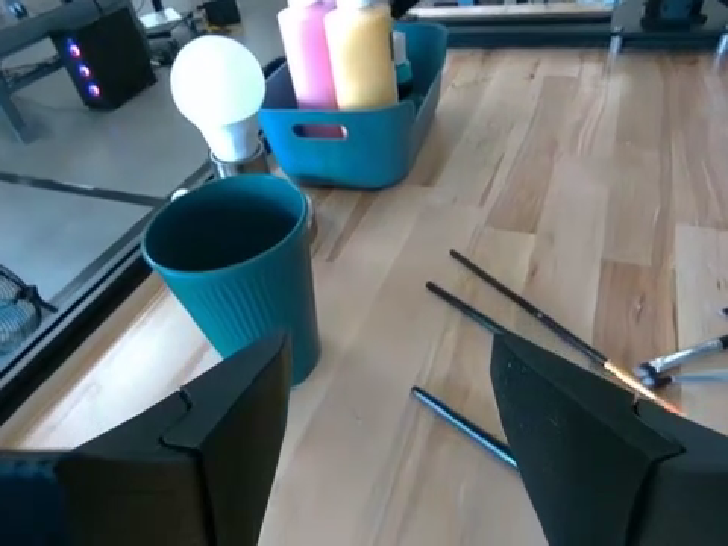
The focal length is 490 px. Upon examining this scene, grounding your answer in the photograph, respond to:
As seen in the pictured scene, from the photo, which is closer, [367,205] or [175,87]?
[175,87]

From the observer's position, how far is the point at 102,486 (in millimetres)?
38

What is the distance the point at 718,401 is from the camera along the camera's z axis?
0.245 m

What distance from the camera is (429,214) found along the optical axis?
394 mm

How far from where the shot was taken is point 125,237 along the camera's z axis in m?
1.998

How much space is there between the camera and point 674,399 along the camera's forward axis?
0.249 metres

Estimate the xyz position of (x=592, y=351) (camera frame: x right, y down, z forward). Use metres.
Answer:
(0.126, 0.043, 0.273)

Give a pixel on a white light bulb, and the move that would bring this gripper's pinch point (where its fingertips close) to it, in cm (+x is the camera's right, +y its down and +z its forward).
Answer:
[220,84], offset (-9.4, -13.5, 18.6)

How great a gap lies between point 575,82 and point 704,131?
151 millimetres

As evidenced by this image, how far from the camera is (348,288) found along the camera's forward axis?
34.2 centimetres

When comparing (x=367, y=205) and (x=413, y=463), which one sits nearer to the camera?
(x=413, y=463)

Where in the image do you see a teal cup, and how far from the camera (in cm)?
(235, 273), 21.1 cm

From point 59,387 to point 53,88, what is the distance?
417.2 cm

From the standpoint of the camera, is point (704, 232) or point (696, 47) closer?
point (704, 232)

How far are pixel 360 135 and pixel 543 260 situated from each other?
167mm

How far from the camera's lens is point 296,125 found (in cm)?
39.7

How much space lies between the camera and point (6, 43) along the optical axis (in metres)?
2.894

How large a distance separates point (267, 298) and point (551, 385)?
167mm

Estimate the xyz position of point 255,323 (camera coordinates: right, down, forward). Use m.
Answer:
(-0.053, 0.025, 0.238)
